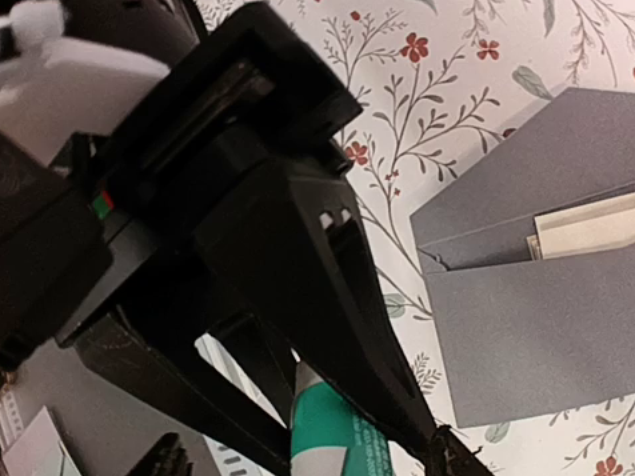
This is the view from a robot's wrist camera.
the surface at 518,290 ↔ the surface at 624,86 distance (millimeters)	130
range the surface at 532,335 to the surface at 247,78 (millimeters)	203
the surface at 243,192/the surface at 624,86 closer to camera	surface at 243,192
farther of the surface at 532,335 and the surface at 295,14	surface at 295,14
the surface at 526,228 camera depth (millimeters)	226
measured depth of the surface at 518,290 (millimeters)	222
